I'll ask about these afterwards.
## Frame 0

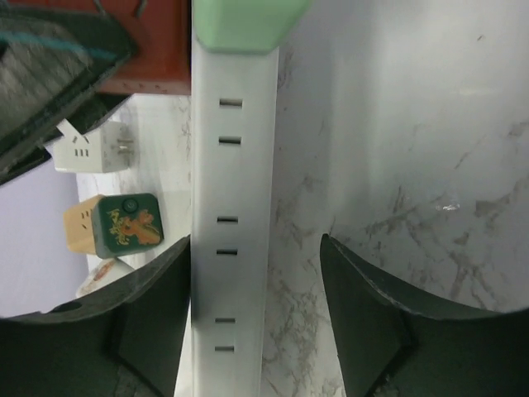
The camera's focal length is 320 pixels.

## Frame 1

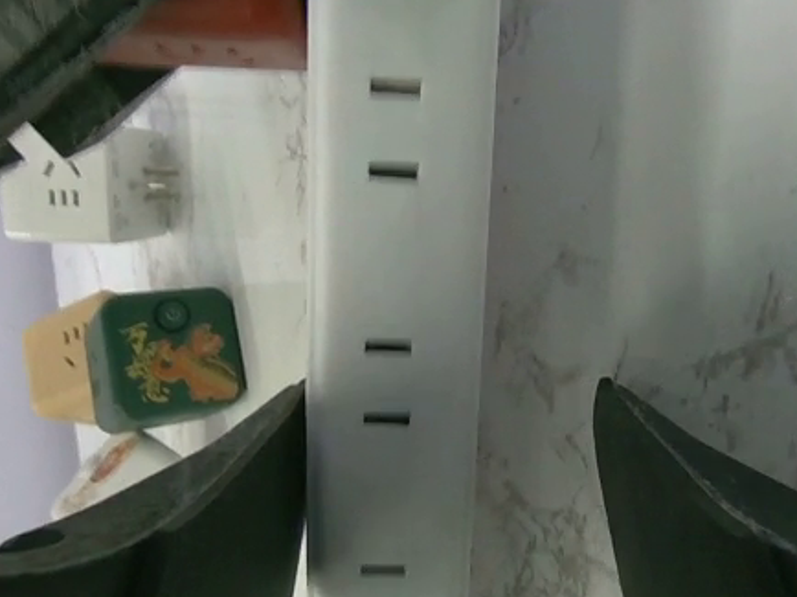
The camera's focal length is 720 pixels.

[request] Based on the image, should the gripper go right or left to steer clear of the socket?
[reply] right
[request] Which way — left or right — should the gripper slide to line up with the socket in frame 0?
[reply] left
